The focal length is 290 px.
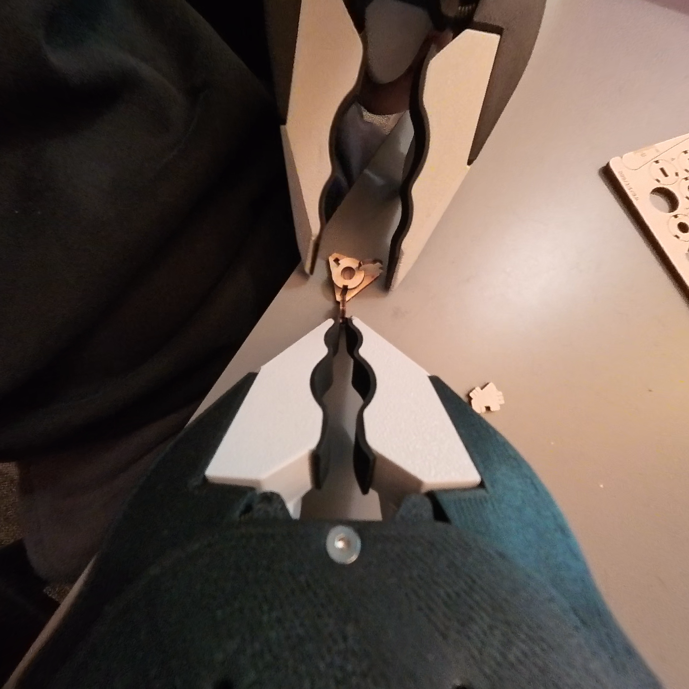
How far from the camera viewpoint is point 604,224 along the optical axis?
17.3 cm

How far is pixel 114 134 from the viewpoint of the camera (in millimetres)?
128

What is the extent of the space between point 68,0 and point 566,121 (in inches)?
10.48

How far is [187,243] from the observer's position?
0.15 meters

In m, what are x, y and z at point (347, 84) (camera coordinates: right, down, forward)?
(0.001, -0.101, 0.112)

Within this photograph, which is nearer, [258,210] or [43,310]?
[43,310]

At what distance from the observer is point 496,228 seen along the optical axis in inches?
6.76

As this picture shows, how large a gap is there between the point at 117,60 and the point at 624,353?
11.14 inches

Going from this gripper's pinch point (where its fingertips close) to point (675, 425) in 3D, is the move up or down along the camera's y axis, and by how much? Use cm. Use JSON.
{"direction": "down", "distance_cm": 5.6}

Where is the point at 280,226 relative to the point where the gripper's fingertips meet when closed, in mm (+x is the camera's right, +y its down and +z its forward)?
(-38, -55, 18)

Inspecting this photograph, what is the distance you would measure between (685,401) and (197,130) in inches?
11.25

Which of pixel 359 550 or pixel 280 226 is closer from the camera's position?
pixel 359 550

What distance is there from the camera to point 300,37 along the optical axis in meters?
0.11

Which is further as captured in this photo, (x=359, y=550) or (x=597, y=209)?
(x=597, y=209)

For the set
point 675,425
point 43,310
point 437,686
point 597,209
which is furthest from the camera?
point 597,209

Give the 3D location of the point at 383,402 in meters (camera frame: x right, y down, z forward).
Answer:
(0.011, 0.017, 0.084)

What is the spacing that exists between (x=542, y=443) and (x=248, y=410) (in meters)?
0.14

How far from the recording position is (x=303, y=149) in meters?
0.12

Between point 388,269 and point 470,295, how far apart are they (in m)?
0.05

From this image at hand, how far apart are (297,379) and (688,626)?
206 mm

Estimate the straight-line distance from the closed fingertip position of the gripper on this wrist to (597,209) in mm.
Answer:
169

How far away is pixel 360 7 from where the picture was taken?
0.11 m

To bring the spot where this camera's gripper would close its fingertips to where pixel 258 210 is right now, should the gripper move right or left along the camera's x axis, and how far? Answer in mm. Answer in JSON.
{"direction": "left", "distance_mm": 50}

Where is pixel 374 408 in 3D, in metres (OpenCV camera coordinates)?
(0.009, 0.018, 0.082)

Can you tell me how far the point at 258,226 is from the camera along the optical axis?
0.551 ft

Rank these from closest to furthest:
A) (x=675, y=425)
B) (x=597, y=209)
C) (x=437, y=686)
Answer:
(x=437, y=686)
(x=675, y=425)
(x=597, y=209)

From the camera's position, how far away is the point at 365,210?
174 mm
